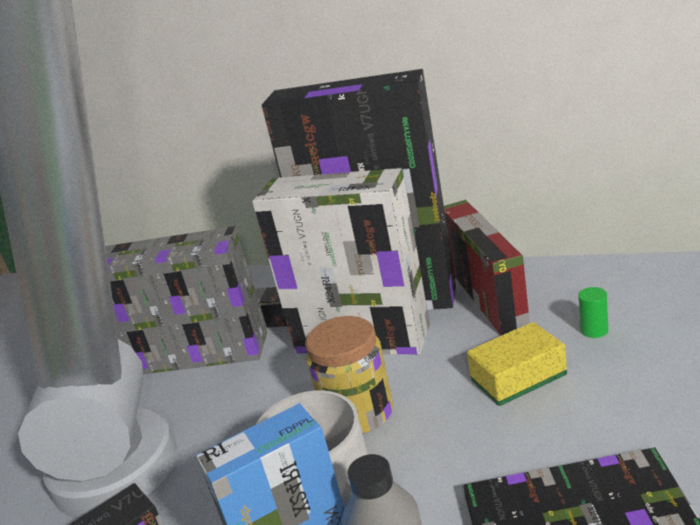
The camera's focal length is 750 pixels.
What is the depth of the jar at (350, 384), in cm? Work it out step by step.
Physical size ~ 12.1 cm
Opposite edges: (334, 317), (363, 433)
Size in pixels = sqrt((363 - 334)**2 + (433 - 317)**2) = 120 px
Depth = focal length * physical size / size in pixels = 750 * 12.1 / 120 = 75.6 cm
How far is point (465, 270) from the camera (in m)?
0.944
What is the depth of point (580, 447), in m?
0.699
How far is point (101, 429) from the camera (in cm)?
70.6
